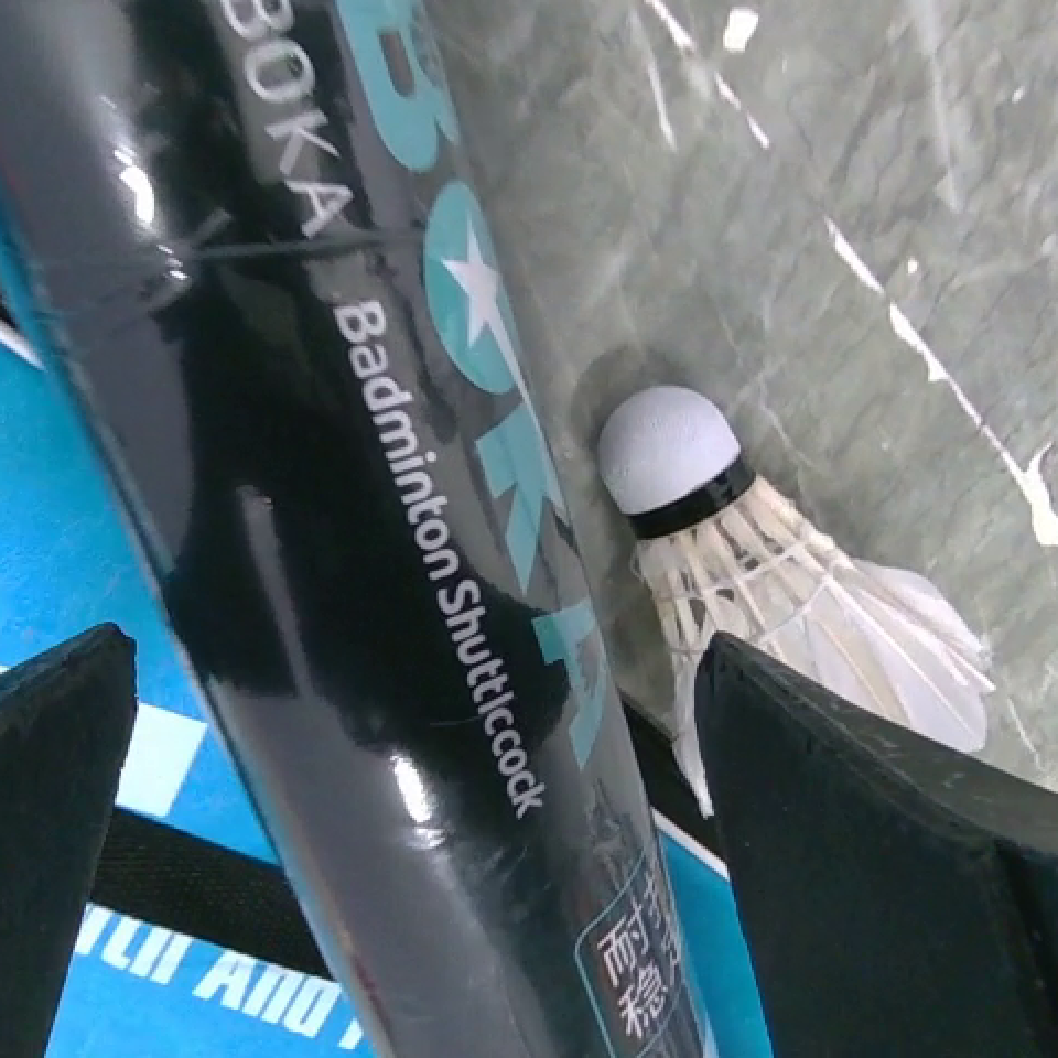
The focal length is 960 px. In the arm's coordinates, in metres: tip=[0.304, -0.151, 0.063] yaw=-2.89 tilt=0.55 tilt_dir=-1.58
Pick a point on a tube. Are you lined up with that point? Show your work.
Tube: at (199, 148)
Spot straight below the gripper: (415, 646)
Error right in the picture ≈ -0.025 m
Error up in the picture ≈ 0.071 m
Picture right, in the arm's axes = (cos(yaw), sin(yaw)) = (cos(-2.89), sin(-2.89)) = (-0.969, -0.249)
Picture up, in the arm's axes = (-sin(yaw), cos(yaw)) = (0.249, -0.969)
Move = error right * picture right + error up * picture up = -0.025 * (-0.969, -0.249) + 0.071 * (0.249, -0.969) = (0.042, -0.063) m
New position = tip + move = (0.304, -0.151) + (0.042, -0.063) = (0.346, -0.214) m
Distance to move = sqrt(0.042^2 + (-0.063)^2) = 0.076 m
Lined up (within 0.02 m)? 0.076 >= 0.02, so no
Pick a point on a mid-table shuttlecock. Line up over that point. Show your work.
Mid-table shuttlecock: at (746, 571)
Spot straight below the gripper: (415, 646)
Error right in the picture ≈ 0.065 m
Error up in the picture ≈ 0.000 m
Picture right, in the arm's axes = (cos(yaw), sin(yaw)) = (cos(-2.89), sin(-2.89)) = (-0.969, -0.249)
Picture up, in the arm's axes = (-sin(yaw), cos(yaw)) = (0.249, -0.969)
Move = error right * picture right + error up * picture up = 0.065 * (-0.969, -0.249) + 0.000 * (0.249, -0.969) = (-0.063, -0.016) m
New position = tip + move = (0.304, -0.151) + (-0.063, -0.016) = (0.241, -0.167) m
Distance to move = sqrt((-0.063)^2 + (-0.016)^2) = 0.065 m
Lined up already (within 0.02 m)? 0.065 >= 0.02, so no
